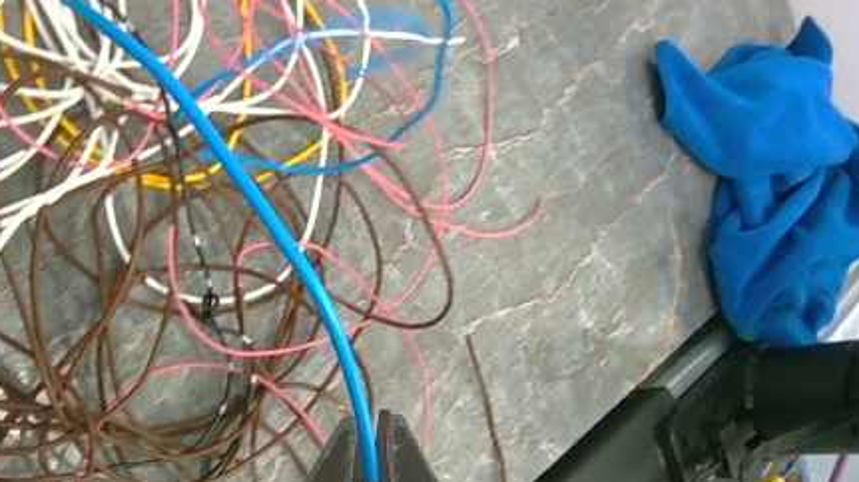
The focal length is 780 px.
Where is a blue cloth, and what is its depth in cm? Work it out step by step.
Position in the image: (802, 206)
Edges: (742, 45), (829, 318)
Size in the image = √((829 - 742)² + (318 - 45)²) = 287 px
True size ≈ 19.0 cm
Distance = focal length · true size / size in the image = 780 · 19.0 / 287 = 51.6 cm
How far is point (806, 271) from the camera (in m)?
0.47
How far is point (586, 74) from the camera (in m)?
0.40
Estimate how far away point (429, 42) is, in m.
0.33
